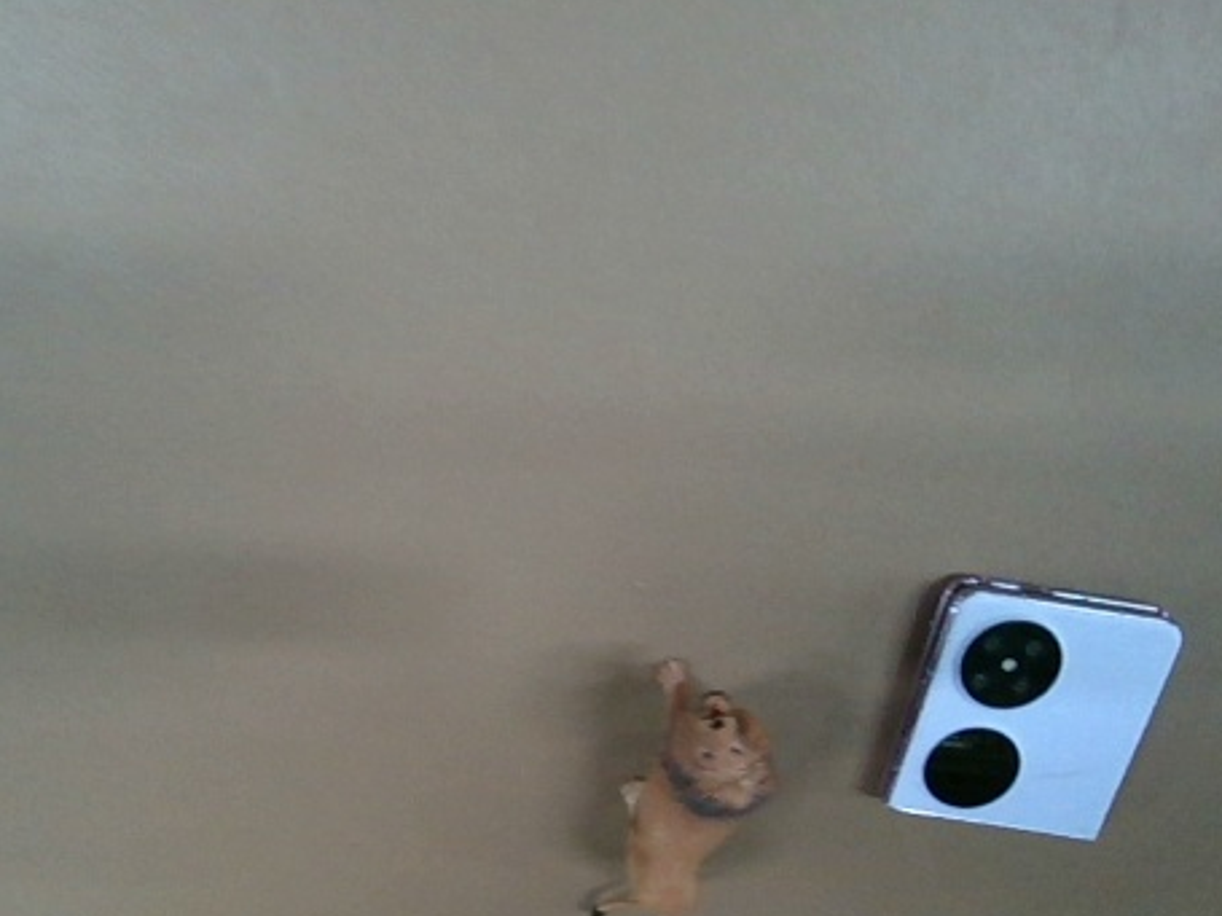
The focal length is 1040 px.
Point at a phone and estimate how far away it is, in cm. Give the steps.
Location: (1038, 680)
Opposite edges: (915, 689), (1146, 727)
Span in pixels = √((1146 − 915)² + (727 − 689)²) = 234 px
Actual span ≈ 7.8 cm
Distance = focal length × actual span ÷ span in pixels = 1040 × 7.8 ÷ 234 = 34.7 cm
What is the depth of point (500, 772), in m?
0.384
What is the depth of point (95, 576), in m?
0.370
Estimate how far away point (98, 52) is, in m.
0.306
